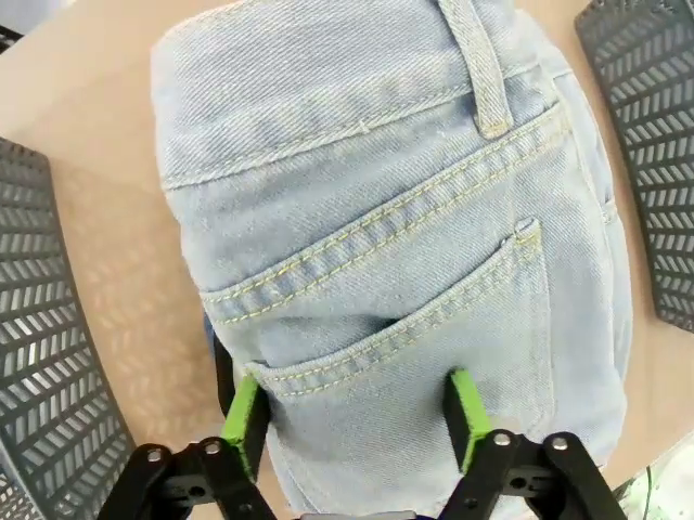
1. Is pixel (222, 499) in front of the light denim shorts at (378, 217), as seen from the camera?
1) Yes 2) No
1
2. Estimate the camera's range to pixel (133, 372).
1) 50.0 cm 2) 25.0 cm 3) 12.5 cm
2
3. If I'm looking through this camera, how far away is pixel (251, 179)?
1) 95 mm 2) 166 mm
1
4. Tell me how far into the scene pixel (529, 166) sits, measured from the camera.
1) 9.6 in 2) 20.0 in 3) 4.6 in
3
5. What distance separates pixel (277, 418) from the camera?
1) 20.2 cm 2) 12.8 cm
2
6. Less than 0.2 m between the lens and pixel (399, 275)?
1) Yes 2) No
1
